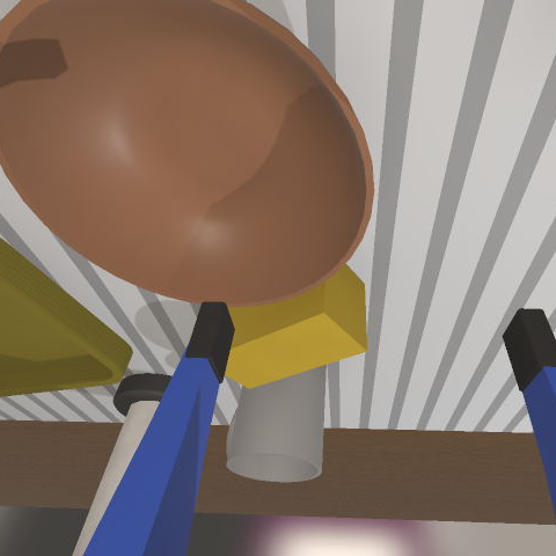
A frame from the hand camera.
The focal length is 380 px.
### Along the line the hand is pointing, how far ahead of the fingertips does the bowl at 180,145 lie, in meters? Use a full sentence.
Along the gripper's pointing direction, the bowl at 180,145 lies ahead of the fingertips by 0.095 m.

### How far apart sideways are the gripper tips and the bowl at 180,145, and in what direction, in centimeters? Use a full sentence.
With respect to the gripper tips, the lateral displacement of the bowl at 180,145 is 8.8 cm left.

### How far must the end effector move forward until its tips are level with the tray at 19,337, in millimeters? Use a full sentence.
The tray at 19,337 lies ahead of the gripper tips, along the gripper axis, by 95 mm.

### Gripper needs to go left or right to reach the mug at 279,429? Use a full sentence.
Horizontally, the mug at 279,429 is offset from the gripper to the left.

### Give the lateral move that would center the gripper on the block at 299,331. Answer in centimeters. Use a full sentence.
The arm's lateral step to align the jaws with the block at 299,331 is 3.1 cm left.

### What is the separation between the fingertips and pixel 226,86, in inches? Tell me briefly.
The distance from the fingertips to pixel 226,86 is 4.6 in.

